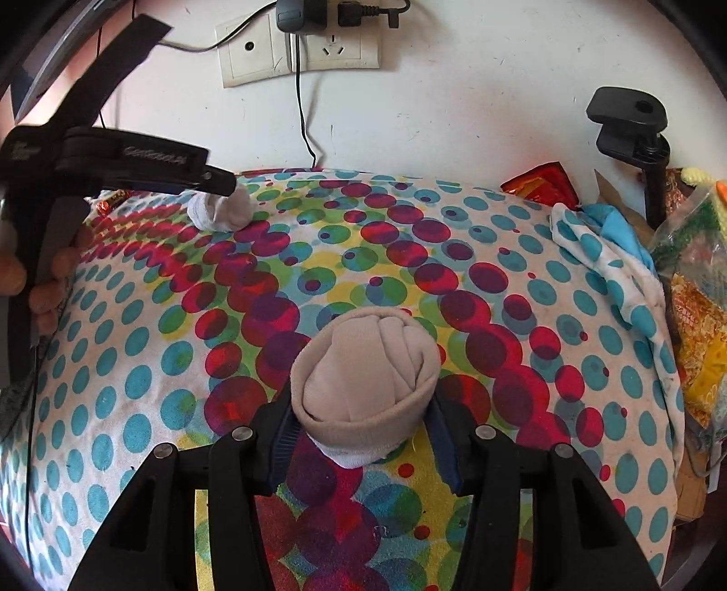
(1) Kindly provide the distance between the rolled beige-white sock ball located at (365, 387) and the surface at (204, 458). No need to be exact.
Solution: 6 cm
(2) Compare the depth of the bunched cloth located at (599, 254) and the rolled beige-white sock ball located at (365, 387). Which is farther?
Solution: The bunched cloth
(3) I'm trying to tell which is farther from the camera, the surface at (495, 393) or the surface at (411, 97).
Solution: The surface at (411, 97)
